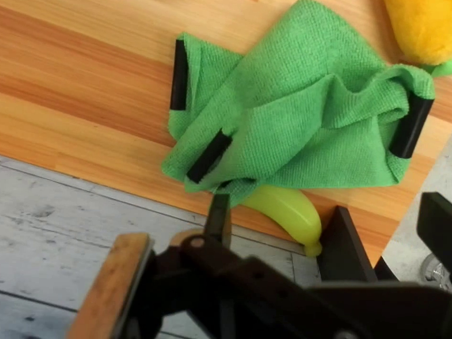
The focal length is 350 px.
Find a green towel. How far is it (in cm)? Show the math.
Pixel: (304, 99)
Opposite edges: (169, 114), (432, 80)
Apparent span = sqrt((432 - 169)^2 + (114 - 80)^2) = 265 px
Real span ≈ 18.8 cm
Depth = focal length * real span / apparent span = 350 * 18.8 / 265 = 24.8 cm
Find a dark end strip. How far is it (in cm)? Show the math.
Pixel: (179, 71)
Opposite edges: (177, 109), (182, 40)
Apparent span = sqrt((182 - 177)^2 + (109 - 40)^2) = 69 px
Real span ≈ 4.9 cm
Depth = focal length * real span / apparent span = 350 * 4.9 / 69 = 24.9 cm
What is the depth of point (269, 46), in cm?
24.4
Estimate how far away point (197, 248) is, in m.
0.11
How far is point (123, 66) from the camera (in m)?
0.27
